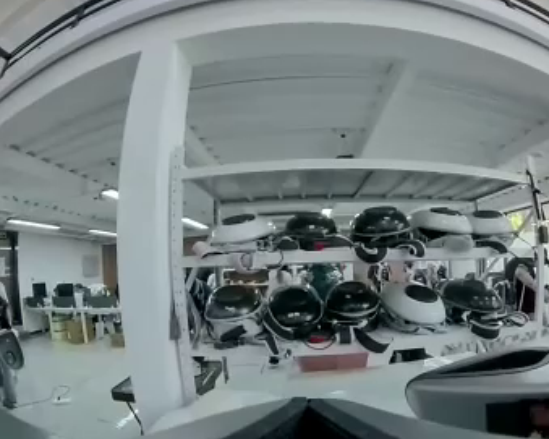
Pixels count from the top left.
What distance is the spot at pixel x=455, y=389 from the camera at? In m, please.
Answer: Around 0.082 m
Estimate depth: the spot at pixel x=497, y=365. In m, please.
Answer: Around 0.088 m
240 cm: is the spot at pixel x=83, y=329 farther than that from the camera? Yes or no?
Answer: Yes
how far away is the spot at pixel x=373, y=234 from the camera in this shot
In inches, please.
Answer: Around 42.8 in
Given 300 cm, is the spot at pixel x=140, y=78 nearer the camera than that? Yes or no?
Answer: Yes
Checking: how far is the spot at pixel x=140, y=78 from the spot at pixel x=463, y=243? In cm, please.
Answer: Around 176.9 cm
